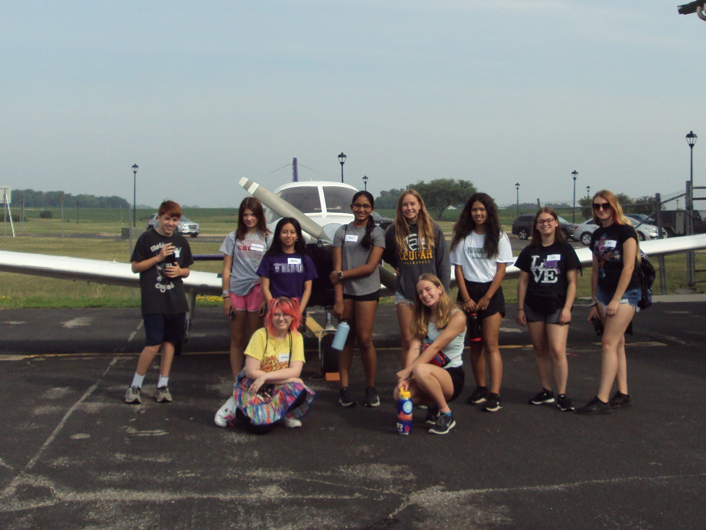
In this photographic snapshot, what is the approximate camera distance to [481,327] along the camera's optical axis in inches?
198

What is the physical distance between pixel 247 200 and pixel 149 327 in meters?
1.31

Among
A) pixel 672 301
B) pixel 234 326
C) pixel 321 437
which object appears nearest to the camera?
pixel 321 437

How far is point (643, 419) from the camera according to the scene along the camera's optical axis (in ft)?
15.4

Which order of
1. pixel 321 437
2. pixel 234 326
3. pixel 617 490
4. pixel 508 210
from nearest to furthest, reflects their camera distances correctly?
pixel 617 490, pixel 321 437, pixel 234 326, pixel 508 210

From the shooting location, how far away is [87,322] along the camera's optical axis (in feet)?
32.8

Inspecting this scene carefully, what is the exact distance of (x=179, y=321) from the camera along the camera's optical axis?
202 inches

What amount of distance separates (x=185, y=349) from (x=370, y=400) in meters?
3.57

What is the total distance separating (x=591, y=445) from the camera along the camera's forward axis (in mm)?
4098

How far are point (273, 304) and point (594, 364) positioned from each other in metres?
3.88

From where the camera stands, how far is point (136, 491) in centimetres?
338

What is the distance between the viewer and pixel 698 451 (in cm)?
397

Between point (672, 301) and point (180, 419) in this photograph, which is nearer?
point (180, 419)

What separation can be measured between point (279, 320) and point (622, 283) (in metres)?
2.54

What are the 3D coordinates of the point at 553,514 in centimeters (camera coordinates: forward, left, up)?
(308, -99, -123)

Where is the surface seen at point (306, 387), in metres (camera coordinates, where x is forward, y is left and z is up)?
(5.08, 0.37, -0.99)

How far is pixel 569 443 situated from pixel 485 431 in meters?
0.58

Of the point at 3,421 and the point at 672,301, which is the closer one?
the point at 3,421

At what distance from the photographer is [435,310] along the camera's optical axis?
462cm

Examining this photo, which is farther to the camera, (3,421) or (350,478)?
(3,421)

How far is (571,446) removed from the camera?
13.4 feet

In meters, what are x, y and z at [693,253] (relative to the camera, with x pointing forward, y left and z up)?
(14.10, -7.66, 0.26)

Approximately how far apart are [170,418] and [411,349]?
6.27ft
